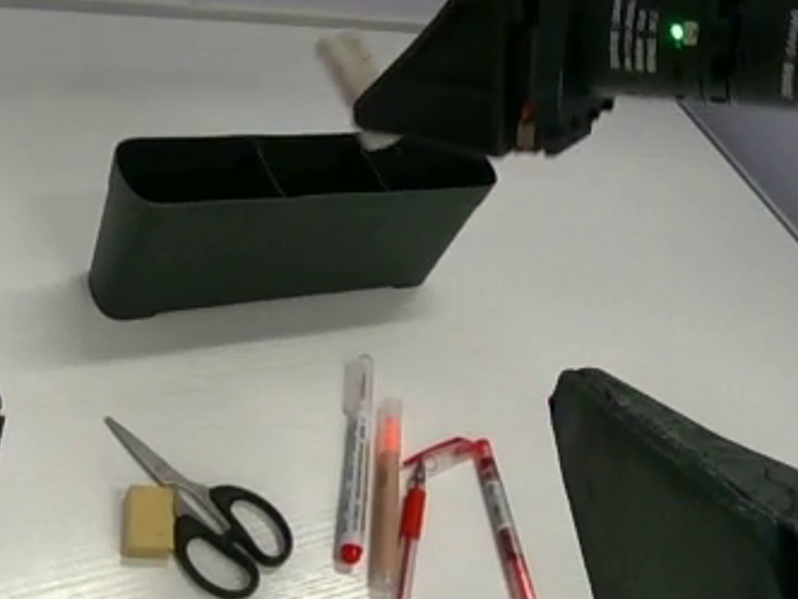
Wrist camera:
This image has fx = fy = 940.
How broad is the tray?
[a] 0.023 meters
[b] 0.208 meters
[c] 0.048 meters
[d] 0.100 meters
[d] 0.100 meters
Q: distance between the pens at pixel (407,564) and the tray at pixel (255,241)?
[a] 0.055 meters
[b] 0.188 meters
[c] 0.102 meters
[b] 0.188 meters
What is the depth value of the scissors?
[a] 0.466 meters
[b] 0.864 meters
[a] 0.466 meters
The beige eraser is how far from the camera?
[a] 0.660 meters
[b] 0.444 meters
[b] 0.444 meters
